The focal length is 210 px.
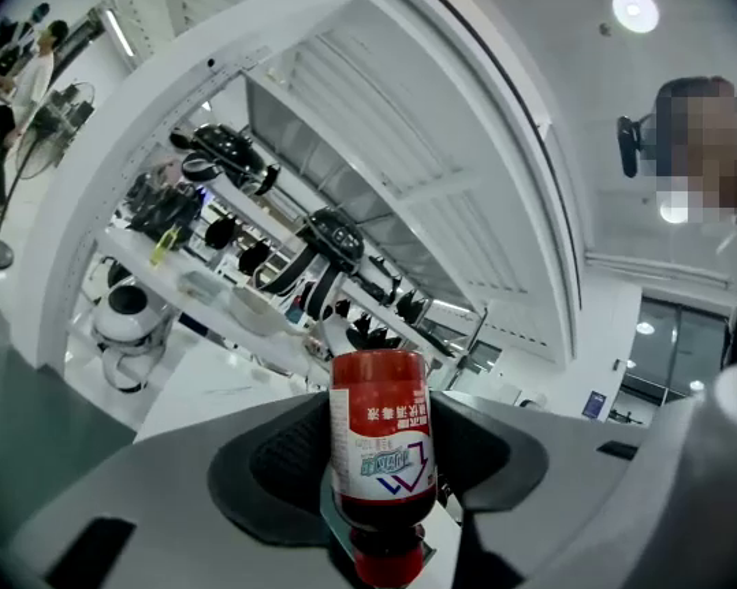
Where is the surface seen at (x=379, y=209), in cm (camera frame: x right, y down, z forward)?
(5.2, -43.0, 99.8)

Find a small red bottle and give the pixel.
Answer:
[379,461]

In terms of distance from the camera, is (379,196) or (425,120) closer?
(379,196)

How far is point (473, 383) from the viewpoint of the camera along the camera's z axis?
3551 millimetres

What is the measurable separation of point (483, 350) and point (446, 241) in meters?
2.926

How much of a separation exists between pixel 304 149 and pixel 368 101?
1160 millimetres

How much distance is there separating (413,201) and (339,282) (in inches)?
67.14

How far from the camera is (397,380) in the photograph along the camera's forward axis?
9.1cm

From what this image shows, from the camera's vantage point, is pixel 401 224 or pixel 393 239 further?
pixel 393 239

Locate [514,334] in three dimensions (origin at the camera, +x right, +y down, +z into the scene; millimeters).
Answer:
(3043, 840, 3693)

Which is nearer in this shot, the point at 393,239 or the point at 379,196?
the point at 379,196

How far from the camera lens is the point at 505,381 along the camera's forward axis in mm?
3167

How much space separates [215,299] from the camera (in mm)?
762

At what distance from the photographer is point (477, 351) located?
4.265 meters

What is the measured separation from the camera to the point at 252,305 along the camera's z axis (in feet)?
2.638

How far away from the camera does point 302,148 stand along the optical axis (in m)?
0.878

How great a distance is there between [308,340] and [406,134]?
6.097 feet

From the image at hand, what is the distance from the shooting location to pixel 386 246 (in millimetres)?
1417
